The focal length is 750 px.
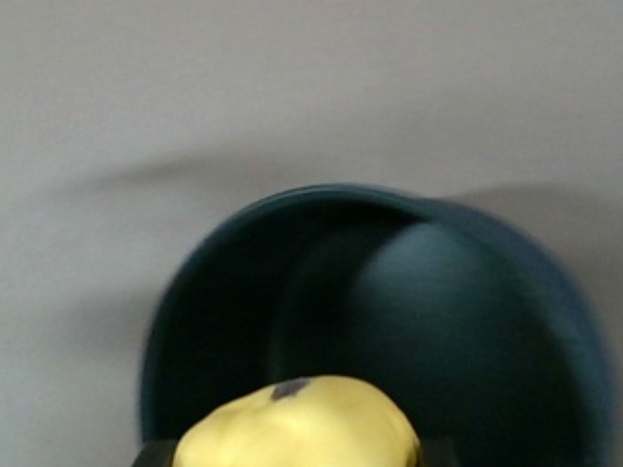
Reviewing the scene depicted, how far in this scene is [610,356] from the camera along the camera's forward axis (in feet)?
0.942

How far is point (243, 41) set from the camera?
36.1 centimetres

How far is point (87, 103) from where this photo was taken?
16.17 inches

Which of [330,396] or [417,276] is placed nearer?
[330,396]

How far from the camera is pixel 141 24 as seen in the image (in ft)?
1.281

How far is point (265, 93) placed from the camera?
0.357 metres

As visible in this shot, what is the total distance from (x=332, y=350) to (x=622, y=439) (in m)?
0.125

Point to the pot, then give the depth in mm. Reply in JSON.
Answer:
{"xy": [382, 321], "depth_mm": 327}

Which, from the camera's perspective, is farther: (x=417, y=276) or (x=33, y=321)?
(x=33, y=321)

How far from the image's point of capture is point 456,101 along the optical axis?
31.2 centimetres

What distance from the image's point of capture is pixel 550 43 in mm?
292

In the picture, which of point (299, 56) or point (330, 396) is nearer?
point (330, 396)

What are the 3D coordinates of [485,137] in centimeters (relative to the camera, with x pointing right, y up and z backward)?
(7.2, 4.0, -30.7)

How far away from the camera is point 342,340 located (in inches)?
13.22

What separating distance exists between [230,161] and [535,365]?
17.2cm

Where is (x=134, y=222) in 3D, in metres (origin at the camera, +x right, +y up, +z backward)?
(-0.093, 0.006, -0.399)

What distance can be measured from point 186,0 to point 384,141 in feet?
0.432

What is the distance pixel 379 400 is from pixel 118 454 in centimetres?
28.7
